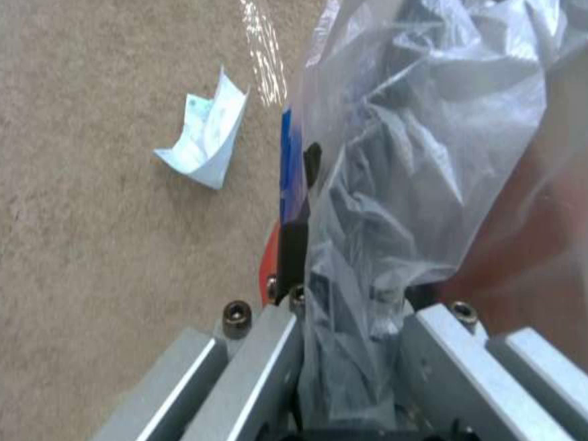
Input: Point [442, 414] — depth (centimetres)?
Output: 7.9 centimetres
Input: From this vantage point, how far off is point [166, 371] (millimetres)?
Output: 74 millimetres
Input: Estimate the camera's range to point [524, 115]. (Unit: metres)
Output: 0.085 metres
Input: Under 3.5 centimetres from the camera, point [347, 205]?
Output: no
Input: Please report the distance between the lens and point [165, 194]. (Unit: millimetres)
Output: 383 millimetres
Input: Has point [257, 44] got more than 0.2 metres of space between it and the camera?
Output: yes
